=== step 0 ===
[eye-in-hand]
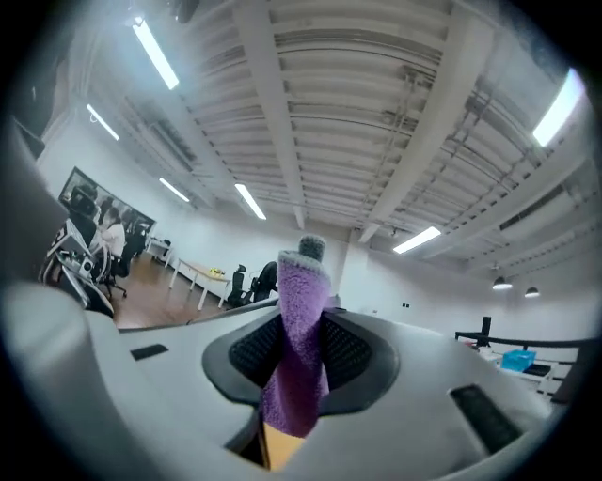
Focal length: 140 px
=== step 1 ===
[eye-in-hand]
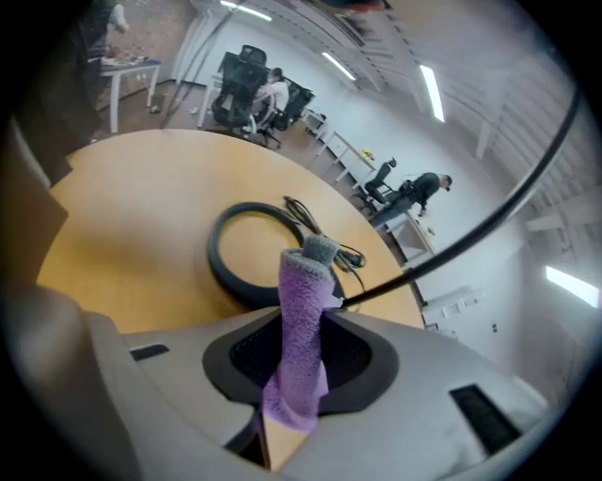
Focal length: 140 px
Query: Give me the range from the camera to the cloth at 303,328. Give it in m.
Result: 0.08 m.
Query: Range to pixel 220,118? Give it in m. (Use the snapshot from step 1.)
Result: 1.07 m.
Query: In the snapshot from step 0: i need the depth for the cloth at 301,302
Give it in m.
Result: 0.08 m.
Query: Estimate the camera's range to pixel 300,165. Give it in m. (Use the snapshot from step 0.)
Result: 2.19 m.
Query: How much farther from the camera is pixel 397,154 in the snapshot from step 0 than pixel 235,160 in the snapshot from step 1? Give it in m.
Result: 1.17 m.
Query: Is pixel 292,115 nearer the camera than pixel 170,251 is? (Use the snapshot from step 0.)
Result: Yes.
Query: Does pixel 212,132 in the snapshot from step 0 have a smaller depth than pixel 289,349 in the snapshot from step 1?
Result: No.
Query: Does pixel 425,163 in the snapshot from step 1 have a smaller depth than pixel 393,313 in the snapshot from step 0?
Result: Yes.
